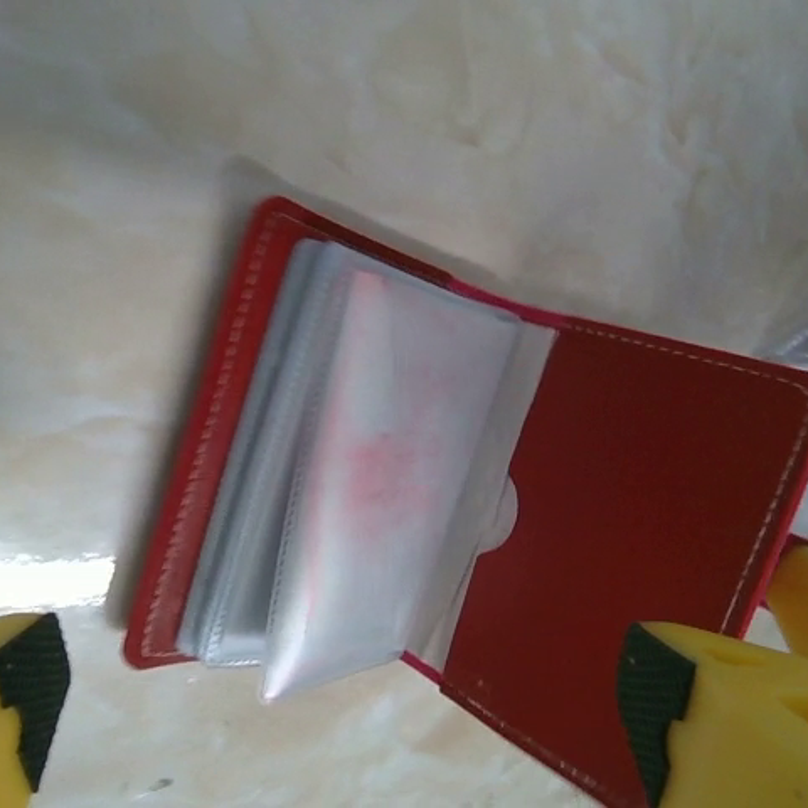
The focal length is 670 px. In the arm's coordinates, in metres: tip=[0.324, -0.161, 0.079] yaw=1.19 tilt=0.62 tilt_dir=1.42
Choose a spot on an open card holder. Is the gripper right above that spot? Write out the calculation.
Open card holder: at (650, 507)
Where the gripper would land: (186, 499)
Offset right in the image ≈ 0.087 m
Offset up in the image ≈ -0.004 m
Image right, in the arm's axes = (cos(yaw), sin(yaw)) = (cos(1.19), sin(1.19)) = (0.372, 0.928)
Image up, in the arm's axes = (-sin(yaw), cos(yaw)) = (-0.928, 0.372)
Move = offset right × image right + offset up × image up = 0.087 × (0.372, 0.928) + (-0.004) × (-0.928, 0.372) = (0.036, 0.079) m
Goal = tip + move = (0.324, -0.161) + (0.036, 0.079) = (0.360, -0.082) m
Distance to move = √(0.036² + 0.079²) = 0.087 m
Lined up (within 0.02 m)? 0.087 ≥ 0.02, so no
